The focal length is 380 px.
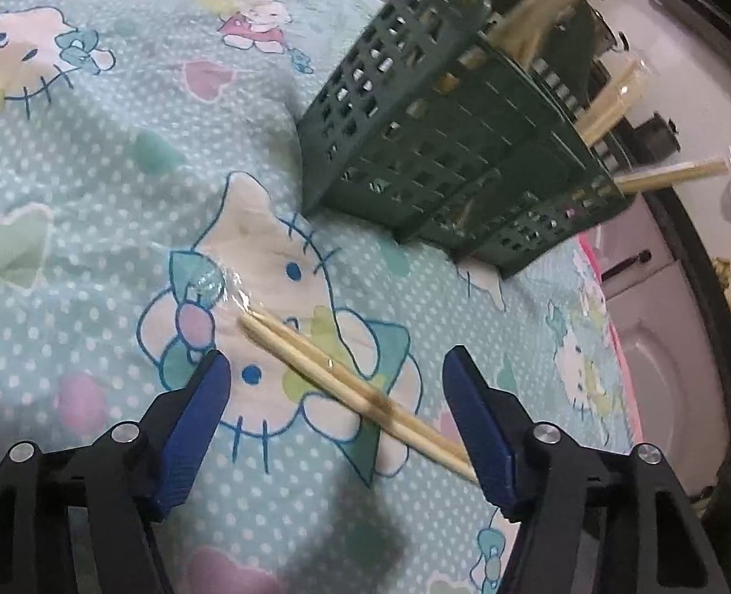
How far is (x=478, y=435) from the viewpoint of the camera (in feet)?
0.30

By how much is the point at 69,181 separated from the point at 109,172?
0.01 meters

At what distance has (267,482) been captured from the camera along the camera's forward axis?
0.11m

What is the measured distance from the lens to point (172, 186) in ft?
0.39

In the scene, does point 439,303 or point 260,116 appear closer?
point 260,116

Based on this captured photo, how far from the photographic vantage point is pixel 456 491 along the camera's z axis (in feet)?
0.50

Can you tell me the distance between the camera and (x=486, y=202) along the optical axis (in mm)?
193

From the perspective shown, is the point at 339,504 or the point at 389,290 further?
the point at 389,290

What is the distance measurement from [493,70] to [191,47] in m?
0.16

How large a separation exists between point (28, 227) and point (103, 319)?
0.04m

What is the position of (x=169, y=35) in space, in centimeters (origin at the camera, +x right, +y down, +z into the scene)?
(-10.4, -14.1, 15.2)

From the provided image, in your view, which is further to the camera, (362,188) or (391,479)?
(362,188)

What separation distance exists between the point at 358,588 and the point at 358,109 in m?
0.18

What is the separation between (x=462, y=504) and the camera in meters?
0.15

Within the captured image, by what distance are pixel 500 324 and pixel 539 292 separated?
0.289 ft

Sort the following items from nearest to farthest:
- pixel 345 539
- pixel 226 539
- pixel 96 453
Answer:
1. pixel 96 453
2. pixel 226 539
3. pixel 345 539

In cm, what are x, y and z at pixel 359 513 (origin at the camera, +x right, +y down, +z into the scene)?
(-0.1, 7.7, 12.1)

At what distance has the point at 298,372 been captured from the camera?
130 millimetres

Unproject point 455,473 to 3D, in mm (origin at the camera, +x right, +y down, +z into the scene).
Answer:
(42, 79, 157)

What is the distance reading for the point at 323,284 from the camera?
0.498 feet

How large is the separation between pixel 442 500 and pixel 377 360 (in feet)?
0.23

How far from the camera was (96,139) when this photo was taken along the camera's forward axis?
10.3 cm

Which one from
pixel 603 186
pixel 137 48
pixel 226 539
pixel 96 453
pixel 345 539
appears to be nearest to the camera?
pixel 96 453
